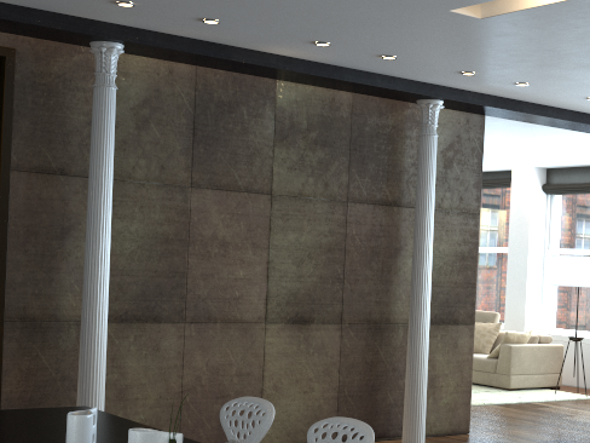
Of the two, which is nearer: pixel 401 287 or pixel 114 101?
pixel 114 101

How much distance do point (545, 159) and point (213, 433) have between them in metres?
7.50

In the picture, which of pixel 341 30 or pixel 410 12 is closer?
pixel 410 12

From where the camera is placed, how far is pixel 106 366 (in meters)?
7.59

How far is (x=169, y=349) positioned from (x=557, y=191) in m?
8.56

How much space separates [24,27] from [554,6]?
329cm

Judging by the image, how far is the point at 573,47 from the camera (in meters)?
7.14

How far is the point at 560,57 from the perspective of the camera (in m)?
7.48

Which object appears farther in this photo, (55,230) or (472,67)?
(472,67)

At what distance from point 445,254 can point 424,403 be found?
1373 mm

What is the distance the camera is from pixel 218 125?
8.13 m

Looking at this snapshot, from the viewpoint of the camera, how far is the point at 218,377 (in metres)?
8.11

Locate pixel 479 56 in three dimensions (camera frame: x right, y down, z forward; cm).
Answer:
(130, -116, 759)

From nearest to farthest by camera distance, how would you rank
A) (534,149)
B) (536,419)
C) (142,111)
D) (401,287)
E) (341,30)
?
(341,30) → (142,111) → (401,287) → (536,419) → (534,149)

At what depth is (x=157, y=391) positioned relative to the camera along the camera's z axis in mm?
7819

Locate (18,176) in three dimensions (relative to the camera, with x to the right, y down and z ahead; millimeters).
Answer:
(-1840, -299, 7237)

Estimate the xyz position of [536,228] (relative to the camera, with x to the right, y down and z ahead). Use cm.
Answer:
(342, 9, 1511)

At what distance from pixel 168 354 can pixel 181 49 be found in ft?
7.21

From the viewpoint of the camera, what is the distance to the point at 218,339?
812cm

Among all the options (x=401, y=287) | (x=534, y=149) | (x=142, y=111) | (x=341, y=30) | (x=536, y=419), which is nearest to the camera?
(x=341, y=30)

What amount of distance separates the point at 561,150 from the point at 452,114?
3.92 metres

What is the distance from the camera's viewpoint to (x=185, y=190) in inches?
314

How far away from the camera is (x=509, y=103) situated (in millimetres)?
9323
